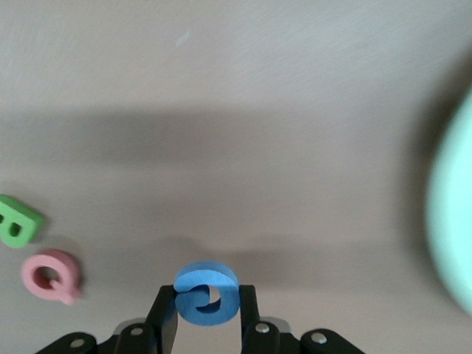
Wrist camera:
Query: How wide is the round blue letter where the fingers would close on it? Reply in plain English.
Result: Something like 30 millimeters.
